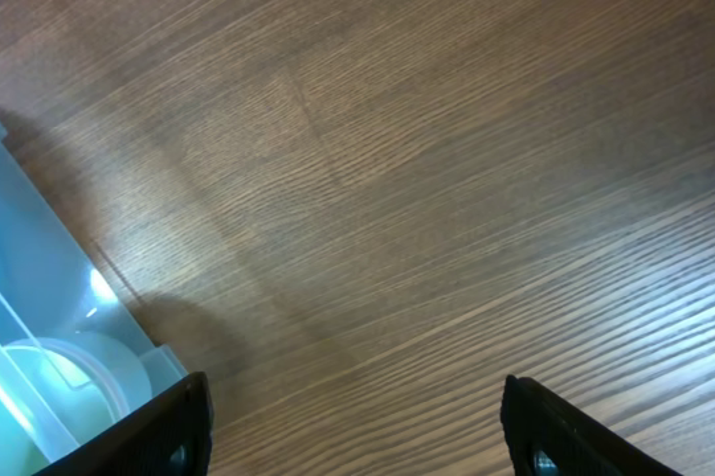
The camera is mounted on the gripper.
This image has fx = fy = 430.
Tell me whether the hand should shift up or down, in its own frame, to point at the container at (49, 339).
Down
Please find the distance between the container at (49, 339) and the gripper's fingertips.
Approx. 281 millimetres
